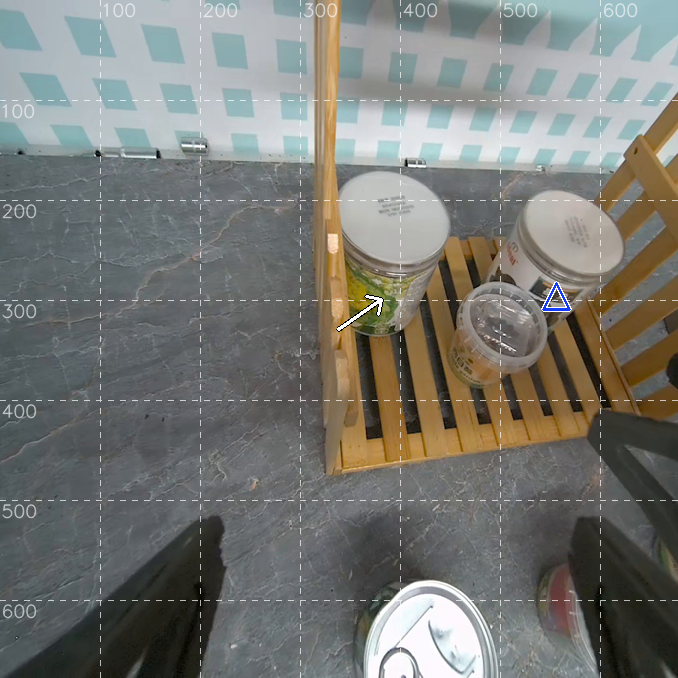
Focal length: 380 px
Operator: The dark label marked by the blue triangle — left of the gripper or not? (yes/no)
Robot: no
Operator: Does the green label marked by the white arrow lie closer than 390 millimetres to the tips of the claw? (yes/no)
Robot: yes
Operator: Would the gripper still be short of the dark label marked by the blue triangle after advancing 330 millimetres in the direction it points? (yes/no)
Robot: no
